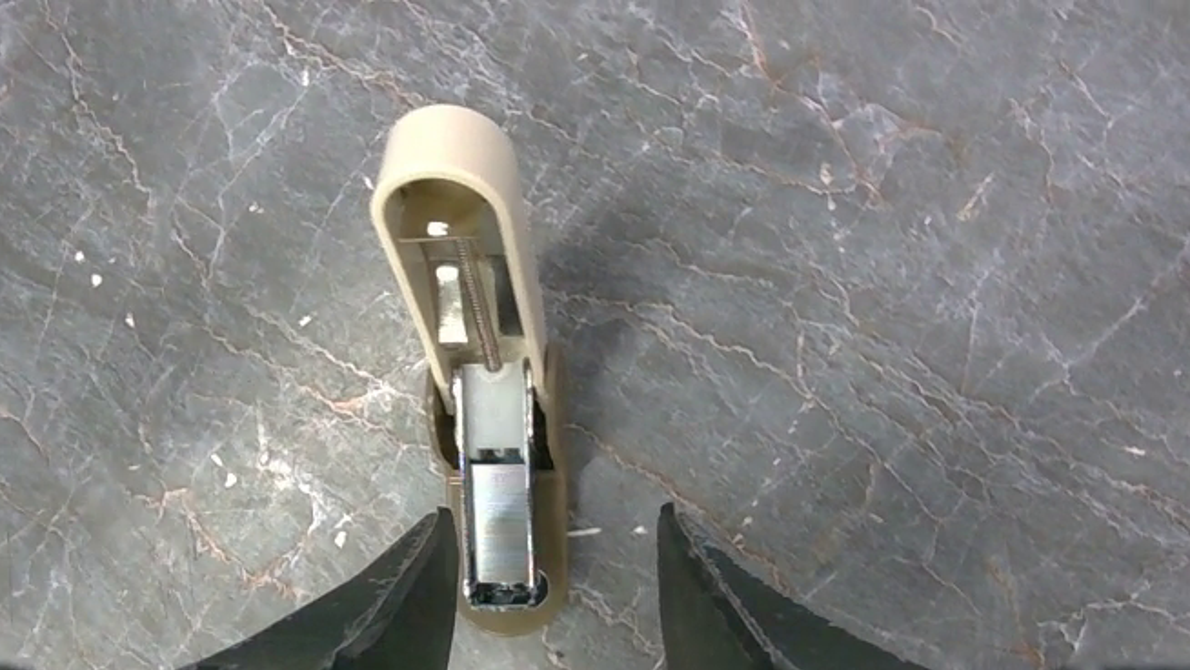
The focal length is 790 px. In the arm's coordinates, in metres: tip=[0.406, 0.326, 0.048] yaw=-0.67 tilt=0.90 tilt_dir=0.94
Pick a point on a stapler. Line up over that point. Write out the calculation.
Stapler: at (446, 208)
Going straight down, the gripper lands at: (563, 516)
Gap right in the picture ≈ -0.016 m
Gap up in the picture ≈ 0.054 m
Picture right, in the arm's axes = (cos(yaw), sin(yaw)) = (cos(-0.67), sin(-0.67)) = (0.784, -0.621)
Picture up, in the arm's axes = (-sin(yaw), cos(yaw)) = (0.621, 0.784)
Move = gap right · picture right + gap up · picture up = -0.016 · (0.784, -0.621) + 0.054 · (0.621, 0.784) = (0.021, 0.052) m
Target = tip + move = (0.406, 0.326) + (0.021, 0.052) = (0.427, 0.378) m
Length of the move = √(0.021² + 0.052²) = 0.056 m
Lined up before moving (within 0.02 m)? 0.056 ≥ 0.02, so no
